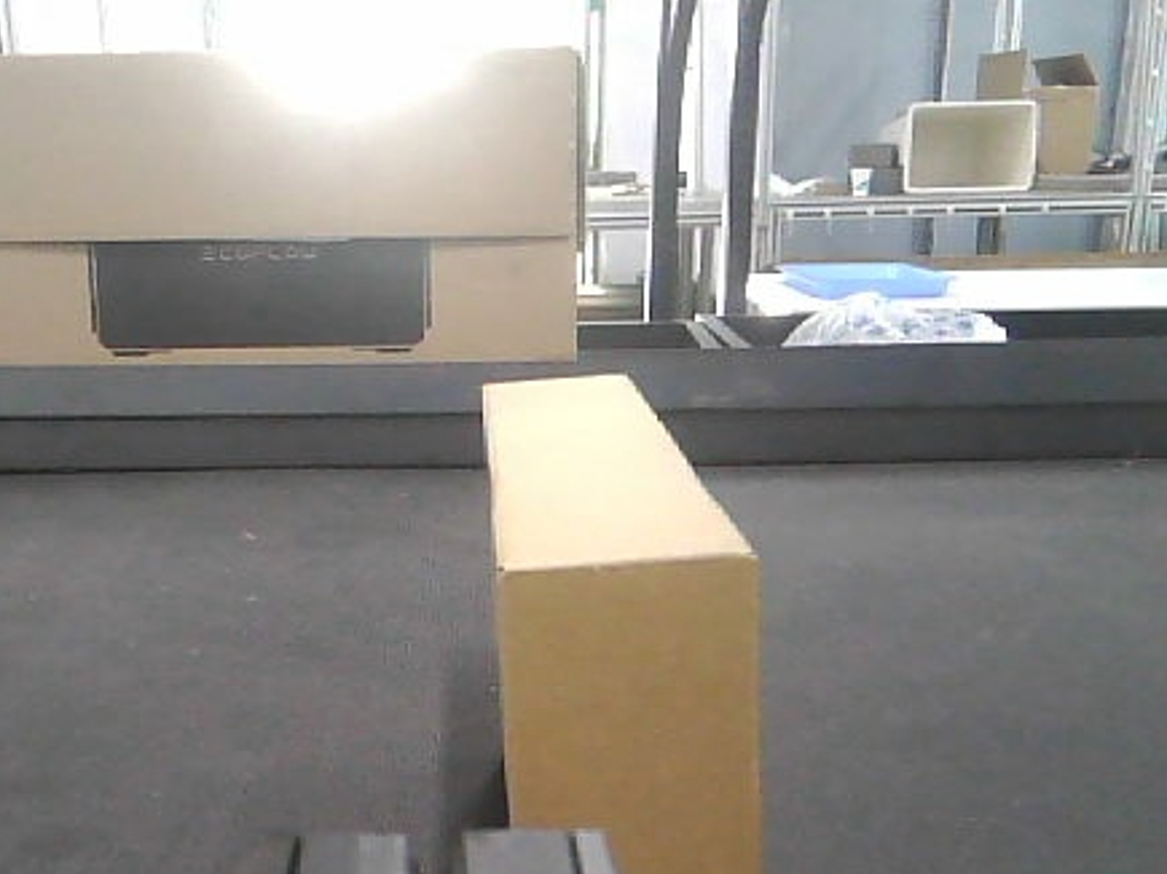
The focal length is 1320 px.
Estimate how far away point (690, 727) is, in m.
0.29
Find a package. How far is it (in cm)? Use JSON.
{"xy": [626, 679], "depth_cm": 28.5}
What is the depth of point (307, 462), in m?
0.97
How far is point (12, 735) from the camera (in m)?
0.55
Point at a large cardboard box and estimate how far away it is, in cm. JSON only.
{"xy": [248, 215], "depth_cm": 94.7}
